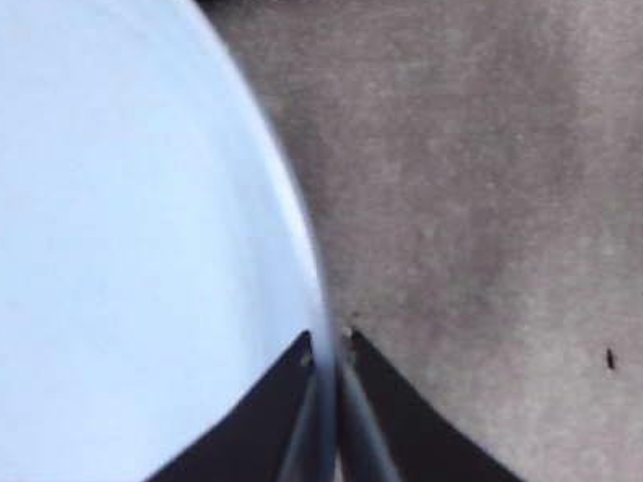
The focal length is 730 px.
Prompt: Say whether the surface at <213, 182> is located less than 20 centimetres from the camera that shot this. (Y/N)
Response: Y.

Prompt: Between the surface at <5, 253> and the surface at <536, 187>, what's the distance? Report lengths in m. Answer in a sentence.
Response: The distance from the surface at <5, 253> to the surface at <536, 187> is 0.150 metres.

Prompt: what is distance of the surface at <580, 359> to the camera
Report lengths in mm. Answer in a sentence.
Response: Measured from the camera, the surface at <580, 359> is 211 millimetres away.

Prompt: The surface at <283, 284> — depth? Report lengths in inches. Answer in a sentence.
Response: Measured from the camera, the surface at <283, 284> is 5.9 inches away.

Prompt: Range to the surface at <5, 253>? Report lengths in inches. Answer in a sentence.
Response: The surface at <5, 253> appears at a camera distance of 7.4 inches.

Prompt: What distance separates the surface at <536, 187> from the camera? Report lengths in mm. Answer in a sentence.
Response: The camera sees the surface at <536, 187> at a depth of 220 millimetres.

